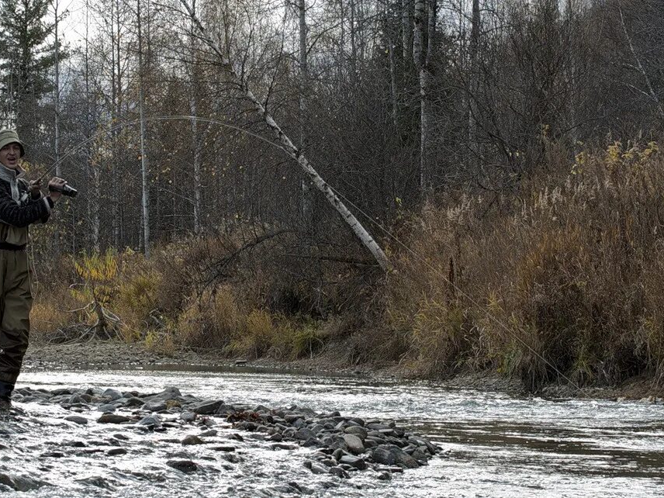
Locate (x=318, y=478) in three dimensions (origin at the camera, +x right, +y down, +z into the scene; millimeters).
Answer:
(-73, 1226, 11461)

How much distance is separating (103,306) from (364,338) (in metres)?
14.5

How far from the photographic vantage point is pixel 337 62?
124 ft

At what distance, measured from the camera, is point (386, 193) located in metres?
32.1

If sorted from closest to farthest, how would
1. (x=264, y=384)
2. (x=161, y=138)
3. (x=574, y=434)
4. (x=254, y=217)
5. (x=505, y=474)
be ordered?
1. (x=505, y=474)
2. (x=574, y=434)
3. (x=264, y=384)
4. (x=254, y=217)
5. (x=161, y=138)

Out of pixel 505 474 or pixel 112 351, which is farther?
pixel 112 351

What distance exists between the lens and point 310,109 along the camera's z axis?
110 ft

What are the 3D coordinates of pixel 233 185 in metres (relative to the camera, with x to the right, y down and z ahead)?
(-1.86, -1.21, 40.48)

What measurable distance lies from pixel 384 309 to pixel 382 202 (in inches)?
121

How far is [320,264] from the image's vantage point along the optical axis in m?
33.0

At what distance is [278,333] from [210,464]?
68.6ft

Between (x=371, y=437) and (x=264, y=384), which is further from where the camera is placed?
(x=264, y=384)

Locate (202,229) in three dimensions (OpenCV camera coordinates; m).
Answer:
(-2.56, -0.39, 42.20)

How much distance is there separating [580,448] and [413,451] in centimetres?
149

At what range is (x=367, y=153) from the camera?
1276 inches

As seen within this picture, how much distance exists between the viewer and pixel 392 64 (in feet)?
123

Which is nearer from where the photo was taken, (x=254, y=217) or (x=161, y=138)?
(x=254, y=217)

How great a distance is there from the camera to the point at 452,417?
1770cm

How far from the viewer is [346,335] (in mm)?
31113

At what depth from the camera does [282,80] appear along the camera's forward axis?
34494mm

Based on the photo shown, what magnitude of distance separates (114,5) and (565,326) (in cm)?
4380

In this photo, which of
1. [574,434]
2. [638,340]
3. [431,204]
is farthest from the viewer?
[431,204]

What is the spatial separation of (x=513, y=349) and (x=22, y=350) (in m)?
8.86
